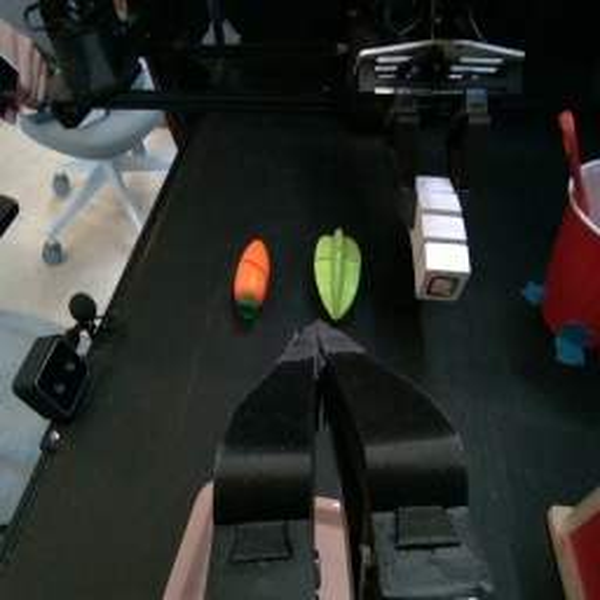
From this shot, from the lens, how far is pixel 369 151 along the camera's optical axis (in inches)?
22.41

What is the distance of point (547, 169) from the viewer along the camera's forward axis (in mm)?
533

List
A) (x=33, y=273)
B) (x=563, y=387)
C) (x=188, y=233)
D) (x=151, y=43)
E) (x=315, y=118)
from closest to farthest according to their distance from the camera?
(x=563, y=387), (x=188, y=233), (x=315, y=118), (x=151, y=43), (x=33, y=273)

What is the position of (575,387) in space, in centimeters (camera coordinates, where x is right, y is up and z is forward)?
(25.4, -6.3, 33.8)

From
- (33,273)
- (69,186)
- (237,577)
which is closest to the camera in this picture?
(237,577)

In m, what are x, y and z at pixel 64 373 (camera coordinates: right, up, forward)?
(-0.219, -0.052, 0.336)

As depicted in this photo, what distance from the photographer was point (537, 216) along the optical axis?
0.474 metres

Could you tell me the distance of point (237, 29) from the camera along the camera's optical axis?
0.761 metres

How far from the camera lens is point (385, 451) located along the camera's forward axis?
2.89 inches

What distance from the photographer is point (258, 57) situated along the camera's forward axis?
74.1 centimetres

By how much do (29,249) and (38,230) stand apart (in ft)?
0.313

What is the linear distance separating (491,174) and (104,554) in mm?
566

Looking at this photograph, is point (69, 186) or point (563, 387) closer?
point (563, 387)

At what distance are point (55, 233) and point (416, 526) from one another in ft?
5.890

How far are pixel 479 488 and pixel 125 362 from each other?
1.098 feet

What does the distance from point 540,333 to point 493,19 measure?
54.8cm

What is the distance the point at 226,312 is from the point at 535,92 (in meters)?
0.630

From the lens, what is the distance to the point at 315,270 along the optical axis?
390 millimetres

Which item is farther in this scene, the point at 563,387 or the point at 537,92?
the point at 537,92

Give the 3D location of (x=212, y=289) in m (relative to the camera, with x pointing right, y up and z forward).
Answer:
(-0.102, 0.007, 0.418)

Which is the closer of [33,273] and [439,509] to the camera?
[439,509]

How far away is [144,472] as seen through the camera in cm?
30.8

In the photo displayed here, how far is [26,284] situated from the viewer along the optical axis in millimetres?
1467
